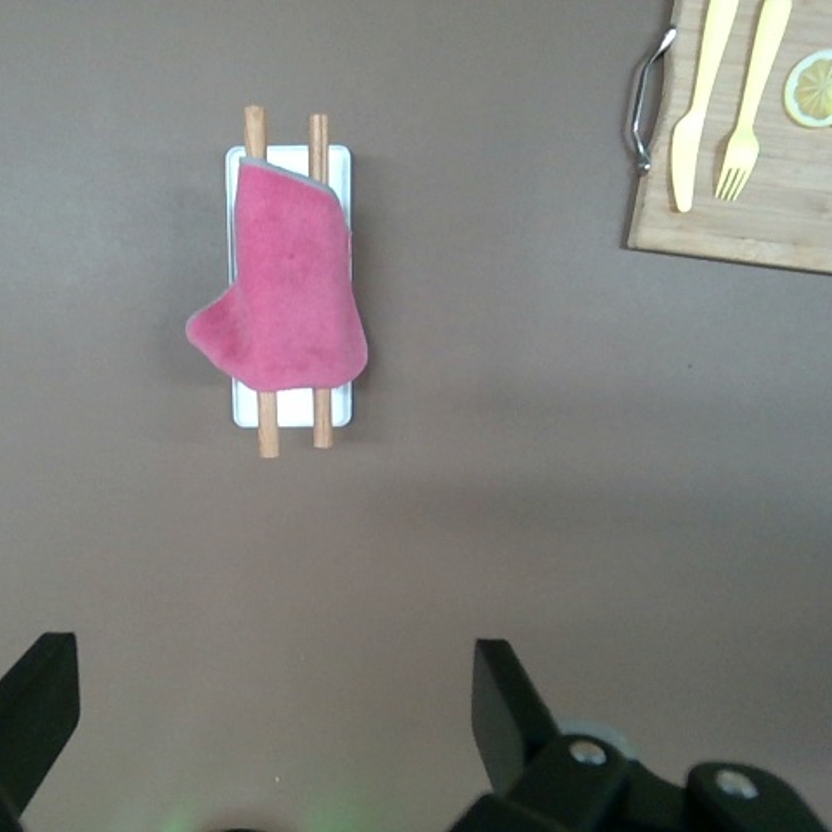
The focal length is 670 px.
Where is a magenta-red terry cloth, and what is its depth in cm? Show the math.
Pixel: (285, 330)
Endpoints: (261, 390), (328, 187)
Apparent span = √((328 − 261)² + (390 − 187)²) = 214 px
Actual span ≈ 15.3 cm
Depth = focal length × actual span ÷ apparent span = 670 × 15.3 ÷ 214 = 47.9 cm
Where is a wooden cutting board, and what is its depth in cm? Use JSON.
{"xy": [801, 212], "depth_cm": 56.9}
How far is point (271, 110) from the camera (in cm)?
57.0
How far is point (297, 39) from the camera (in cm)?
56.0
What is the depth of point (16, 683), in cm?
12.7
